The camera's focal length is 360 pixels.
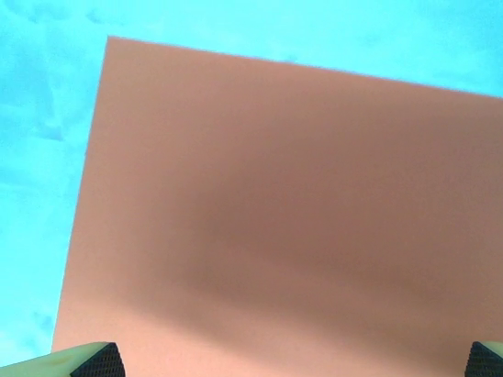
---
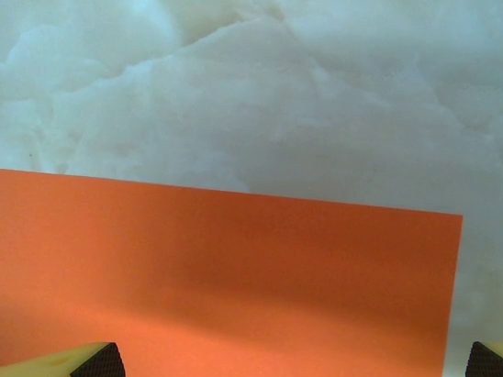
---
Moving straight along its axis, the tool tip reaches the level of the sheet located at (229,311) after 2.3cm.
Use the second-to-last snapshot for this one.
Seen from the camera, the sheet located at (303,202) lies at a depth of 11.4cm.
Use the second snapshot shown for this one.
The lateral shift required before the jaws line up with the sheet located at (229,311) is 2.1cm to the left.
